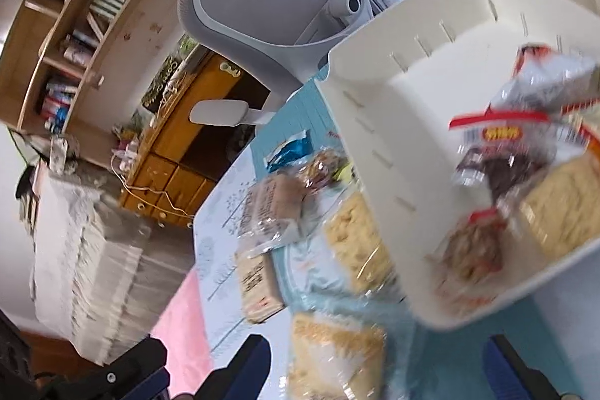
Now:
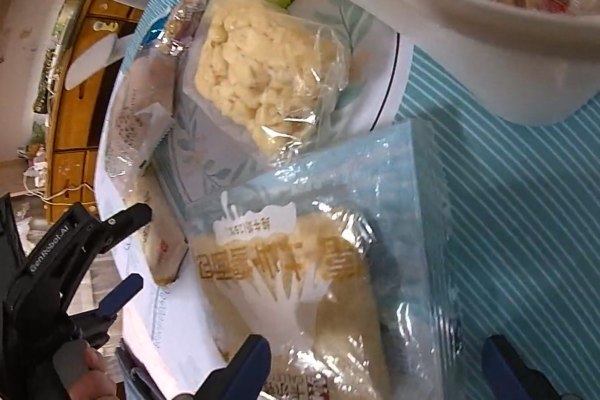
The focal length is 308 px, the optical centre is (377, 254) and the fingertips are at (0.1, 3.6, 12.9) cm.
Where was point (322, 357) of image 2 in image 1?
[350, 390]
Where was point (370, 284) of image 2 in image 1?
[383, 364]
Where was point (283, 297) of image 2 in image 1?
[341, 358]
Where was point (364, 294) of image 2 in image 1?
[379, 368]
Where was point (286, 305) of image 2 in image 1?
[342, 362]
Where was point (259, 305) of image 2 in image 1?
[327, 358]
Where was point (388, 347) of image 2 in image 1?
[384, 395]
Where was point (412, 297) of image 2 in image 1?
[399, 375]
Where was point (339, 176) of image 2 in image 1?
[386, 315]
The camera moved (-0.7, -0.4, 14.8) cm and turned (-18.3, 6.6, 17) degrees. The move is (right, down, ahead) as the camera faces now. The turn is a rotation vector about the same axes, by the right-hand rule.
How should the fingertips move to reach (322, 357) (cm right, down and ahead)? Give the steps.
Match in image 1: (350, 390)
Lens distortion: too large to triangulate
Depth ≈ 12.4 cm
Right of the camera ≈ -2.3 cm
Down from the camera ≈ 4.4 cm
Offset = (right, down, depth) - fingertips = (-2.3, 4.4, 12.4) - (0.1, 3.6, 12.9) = (-2.4, 0.8, -0.5) cm
Between the fingers? maybe
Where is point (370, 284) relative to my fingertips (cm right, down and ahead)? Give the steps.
Match in image 1: (383, 364)
Lens distortion: too large to triangulate
Depth ≈ 11.9 cm
Right of the camera = (x - centre x) * depth / focal length = (370 - 377) * 11.9 / 308 = -0.3 cm
Down from the camera = (y - centre y) * depth / focal length = (284 - 254) * 11.9 / 308 = 1.2 cm
Offset = (right, down, depth) - fingertips = (-0.3, 1.2, 11.9) - (0.1, 3.6, 12.9) = (-0.4, -2.4, -1.0) cm
Between the fingers? no
